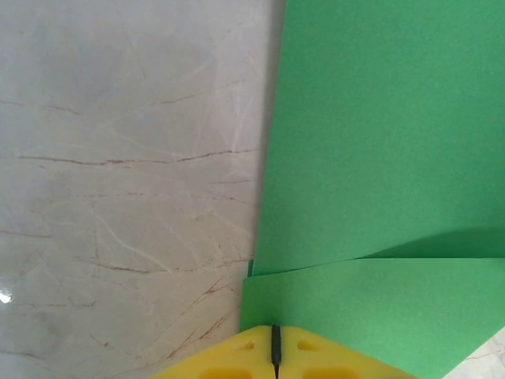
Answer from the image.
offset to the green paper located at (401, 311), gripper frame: right 4 cm, up 0 cm, forward 1 cm
